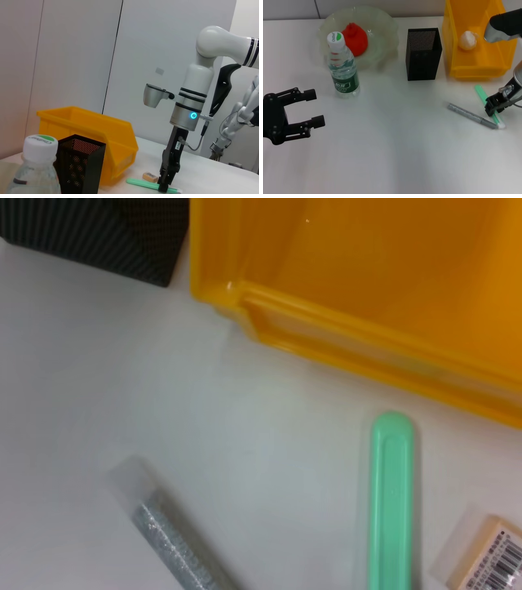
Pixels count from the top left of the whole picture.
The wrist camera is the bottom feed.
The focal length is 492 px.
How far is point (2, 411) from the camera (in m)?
0.201
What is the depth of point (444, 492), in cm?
19.1
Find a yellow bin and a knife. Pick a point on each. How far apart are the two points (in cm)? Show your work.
Yellow bin: pixel (342, 336), depth ≈ 14.6 cm
Knife: pixel (392, 499), depth ≈ 18.9 cm
Offset across the image ≈ 6.3 cm
Depth offset = 18.9 - 14.6 = 4.3 cm
Distance = √(offset across the image² + depth offset²) = √(6.3² + 4.3²) = 7.6 cm
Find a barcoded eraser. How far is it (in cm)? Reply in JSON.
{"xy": [490, 561], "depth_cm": 18.5}
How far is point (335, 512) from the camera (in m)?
0.191
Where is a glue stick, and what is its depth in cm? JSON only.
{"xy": [175, 546], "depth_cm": 18.7}
